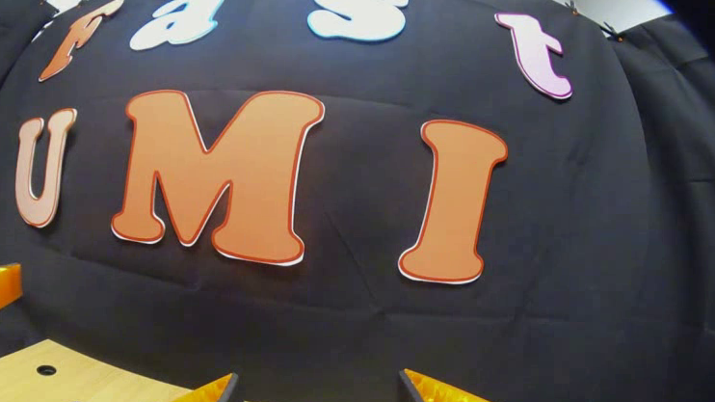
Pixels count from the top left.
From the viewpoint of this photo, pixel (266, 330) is 48 centimetres away.
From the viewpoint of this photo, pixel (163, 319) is 46 centimetres away.
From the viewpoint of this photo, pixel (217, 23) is 49 centimetres away.
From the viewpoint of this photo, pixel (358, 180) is 48 centimetres away.
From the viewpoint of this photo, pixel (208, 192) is 45 centimetres away.
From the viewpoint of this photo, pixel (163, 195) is 44 centimetres away.
